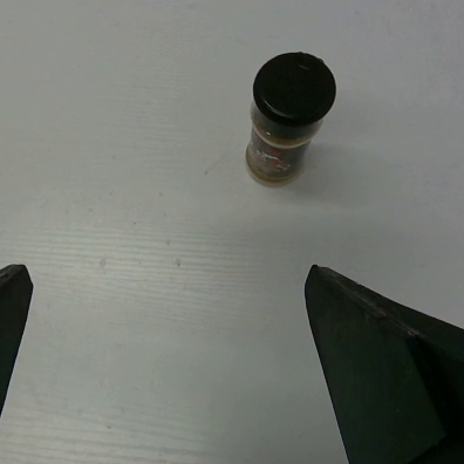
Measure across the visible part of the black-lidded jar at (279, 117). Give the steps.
Actual size: about 3.5 cm
Opposite edges: (252, 114), (321, 122)
Size in the image = sqrt((321 - 252)^2 + (122 - 114)^2) = 69 px
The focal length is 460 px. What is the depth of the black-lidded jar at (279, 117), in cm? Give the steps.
Distance from the camera = focal length * actual size / size in the image = 460 * 3.5 / 69 = 23.3 cm
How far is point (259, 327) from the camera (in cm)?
29.9
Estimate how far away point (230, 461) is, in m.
0.280
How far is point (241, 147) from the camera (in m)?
0.332
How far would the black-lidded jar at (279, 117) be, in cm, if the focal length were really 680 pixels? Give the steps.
Distance from the camera = focal length * actual size / size in the image = 680 * 3.5 / 69 = 34.5 cm
